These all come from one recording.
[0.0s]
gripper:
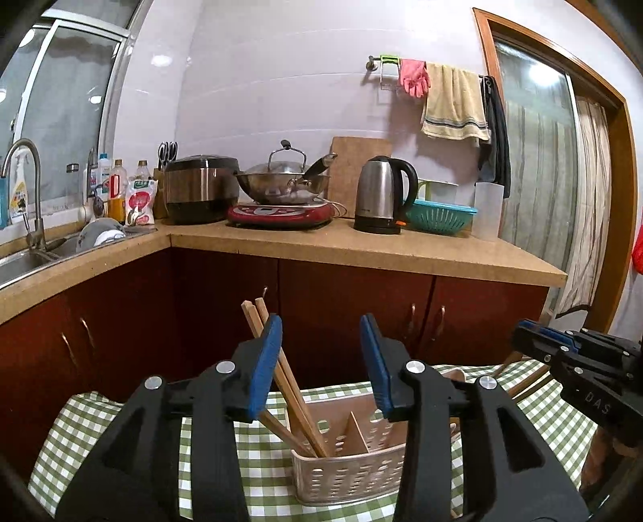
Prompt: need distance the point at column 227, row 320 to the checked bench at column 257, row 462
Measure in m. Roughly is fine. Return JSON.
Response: {"answer_m": 0.48}

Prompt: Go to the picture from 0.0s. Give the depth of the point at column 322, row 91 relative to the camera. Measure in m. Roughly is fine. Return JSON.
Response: {"answer_m": 0.94}

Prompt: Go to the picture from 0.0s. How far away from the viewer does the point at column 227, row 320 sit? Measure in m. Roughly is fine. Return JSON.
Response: {"answer_m": 0.66}

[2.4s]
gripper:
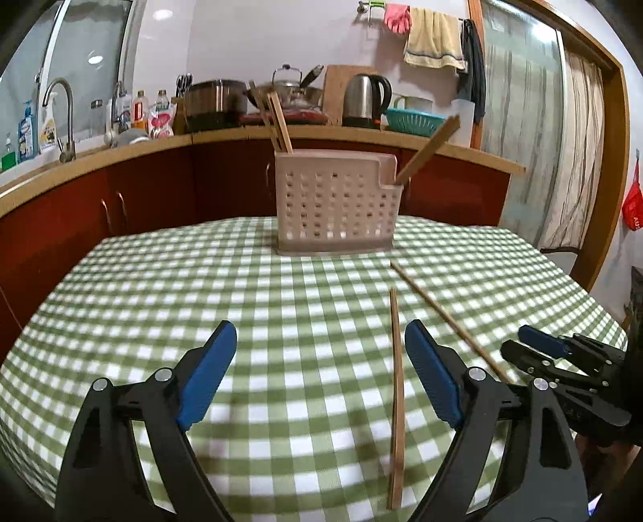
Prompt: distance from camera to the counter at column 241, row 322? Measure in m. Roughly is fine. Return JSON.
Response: {"answer_m": 0.24}

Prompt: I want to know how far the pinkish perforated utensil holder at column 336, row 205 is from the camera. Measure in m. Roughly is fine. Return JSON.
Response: {"answer_m": 0.33}

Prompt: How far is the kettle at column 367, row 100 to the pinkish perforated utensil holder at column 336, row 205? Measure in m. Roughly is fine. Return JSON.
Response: {"answer_m": 0.66}

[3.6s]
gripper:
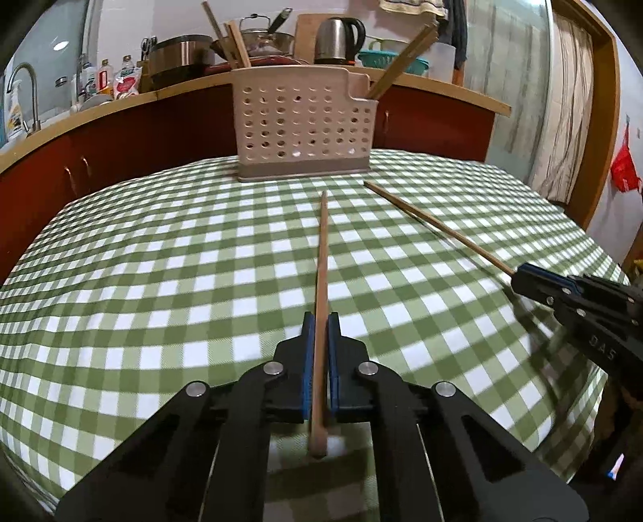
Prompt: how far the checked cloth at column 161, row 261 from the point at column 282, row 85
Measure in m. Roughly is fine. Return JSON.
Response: {"answer_m": 0.22}

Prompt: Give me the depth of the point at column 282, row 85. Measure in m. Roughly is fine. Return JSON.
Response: {"answer_m": 0.23}

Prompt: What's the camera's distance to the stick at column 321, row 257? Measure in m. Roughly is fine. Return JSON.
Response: {"answer_m": 0.17}

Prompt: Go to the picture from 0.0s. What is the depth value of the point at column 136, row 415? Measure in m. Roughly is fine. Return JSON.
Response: {"answer_m": 0.05}

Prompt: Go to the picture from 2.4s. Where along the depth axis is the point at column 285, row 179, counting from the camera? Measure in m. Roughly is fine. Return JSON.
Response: {"answer_m": 0.30}

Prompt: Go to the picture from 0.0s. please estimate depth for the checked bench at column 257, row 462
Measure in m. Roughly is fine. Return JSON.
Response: {"answer_m": 0.23}

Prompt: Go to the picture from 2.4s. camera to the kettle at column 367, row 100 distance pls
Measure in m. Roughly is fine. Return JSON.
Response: {"answer_m": 0.74}

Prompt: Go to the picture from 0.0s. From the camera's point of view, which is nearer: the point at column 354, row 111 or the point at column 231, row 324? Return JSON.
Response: {"answer": "point at column 231, row 324"}

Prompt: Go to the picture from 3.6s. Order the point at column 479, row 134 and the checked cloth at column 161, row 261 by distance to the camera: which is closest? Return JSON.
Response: {"answer": "checked cloth at column 161, row 261"}

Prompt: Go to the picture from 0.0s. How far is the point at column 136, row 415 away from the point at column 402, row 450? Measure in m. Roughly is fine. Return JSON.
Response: {"answer_m": 0.18}

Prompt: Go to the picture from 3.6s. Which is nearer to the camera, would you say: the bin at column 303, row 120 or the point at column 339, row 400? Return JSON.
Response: {"answer": "point at column 339, row 400"}

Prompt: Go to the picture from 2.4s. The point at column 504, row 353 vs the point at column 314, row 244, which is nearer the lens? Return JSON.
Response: {"answer": "point at column 504, row 353"}

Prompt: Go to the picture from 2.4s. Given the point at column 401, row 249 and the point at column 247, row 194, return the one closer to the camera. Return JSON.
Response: {"answer": "point at column 401, row 249"}

